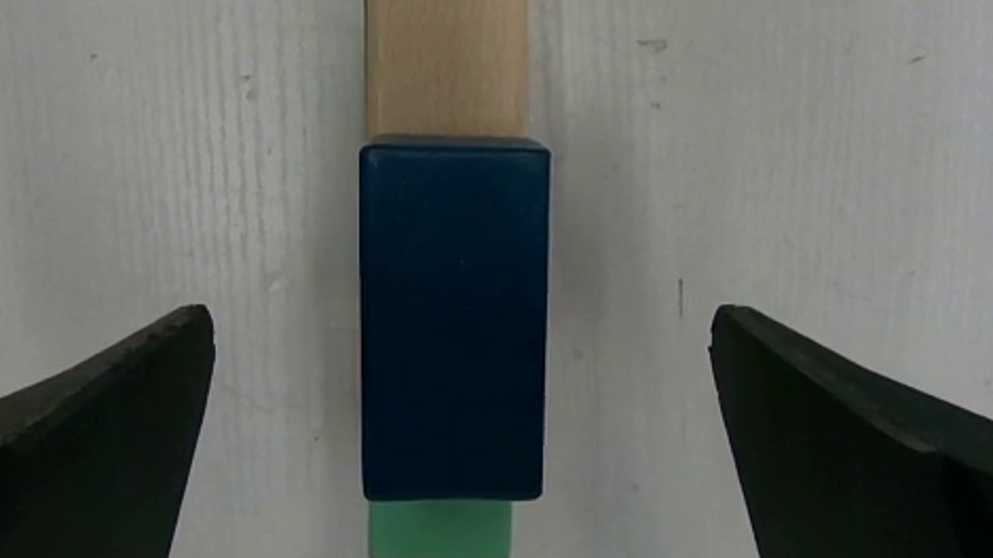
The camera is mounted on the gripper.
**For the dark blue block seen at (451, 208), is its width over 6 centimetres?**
No

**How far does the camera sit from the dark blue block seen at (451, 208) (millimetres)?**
Roughly 129 millimetres

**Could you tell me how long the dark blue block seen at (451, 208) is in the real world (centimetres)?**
Roughly 5.8 centimetres

